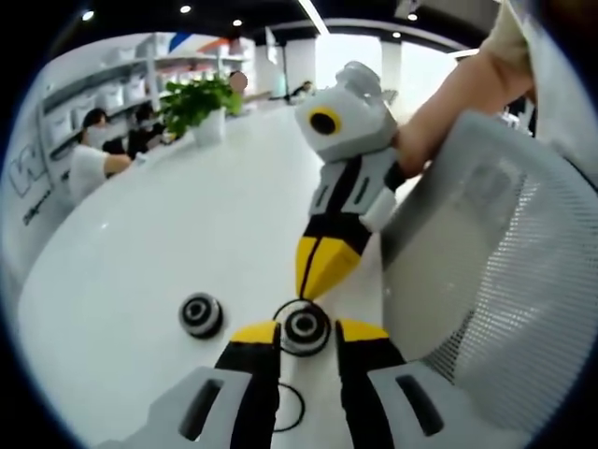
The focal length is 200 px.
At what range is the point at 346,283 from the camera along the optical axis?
0.190m

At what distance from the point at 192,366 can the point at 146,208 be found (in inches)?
14.34

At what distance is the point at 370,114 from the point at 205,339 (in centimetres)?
23.2

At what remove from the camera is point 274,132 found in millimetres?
683

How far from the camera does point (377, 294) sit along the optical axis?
17.7cm

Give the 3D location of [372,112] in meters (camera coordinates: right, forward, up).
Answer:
(0.050, 0.124, 0.087)

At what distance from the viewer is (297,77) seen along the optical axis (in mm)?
4000

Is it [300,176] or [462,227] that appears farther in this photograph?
[300,176]

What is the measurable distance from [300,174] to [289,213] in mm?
129

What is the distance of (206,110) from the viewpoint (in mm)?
562

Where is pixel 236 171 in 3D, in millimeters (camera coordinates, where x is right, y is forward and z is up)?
(-152, 411, 129)

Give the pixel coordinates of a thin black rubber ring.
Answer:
[286, 305]

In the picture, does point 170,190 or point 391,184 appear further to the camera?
point 170,190

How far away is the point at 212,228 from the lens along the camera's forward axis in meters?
0.264

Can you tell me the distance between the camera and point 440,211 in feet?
0.605

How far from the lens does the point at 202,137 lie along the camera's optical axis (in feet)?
2.146

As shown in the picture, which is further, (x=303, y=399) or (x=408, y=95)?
(x=408, y=95)

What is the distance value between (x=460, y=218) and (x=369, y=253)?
11.1 centimetres
